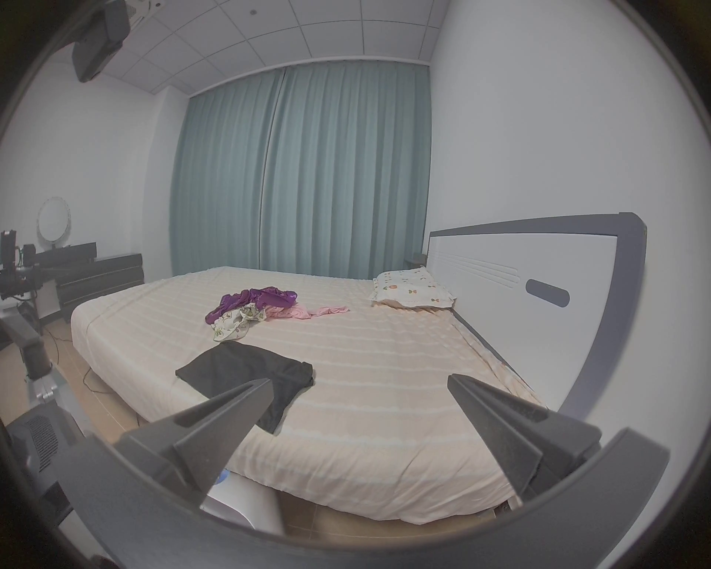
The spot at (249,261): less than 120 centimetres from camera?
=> Nope.
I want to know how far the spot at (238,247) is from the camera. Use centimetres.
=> 199.8 centimetres.
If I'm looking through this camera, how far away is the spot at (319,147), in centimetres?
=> 168.7 centimetres.
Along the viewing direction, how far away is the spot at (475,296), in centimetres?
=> 73.0 centimetres.
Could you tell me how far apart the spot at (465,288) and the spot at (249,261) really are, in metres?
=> 2.105 metres.
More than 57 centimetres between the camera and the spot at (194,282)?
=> Yep.
